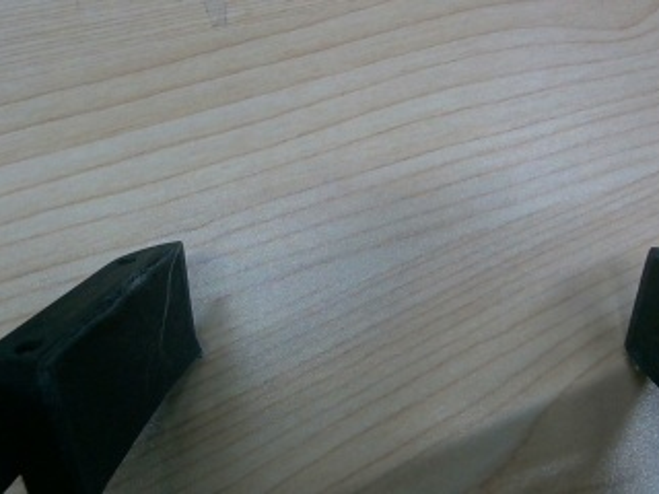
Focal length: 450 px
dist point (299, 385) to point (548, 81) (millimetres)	109
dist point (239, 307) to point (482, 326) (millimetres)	56
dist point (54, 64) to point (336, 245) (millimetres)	104
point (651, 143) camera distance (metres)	0.115
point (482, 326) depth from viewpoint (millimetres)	99
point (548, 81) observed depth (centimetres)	12.5
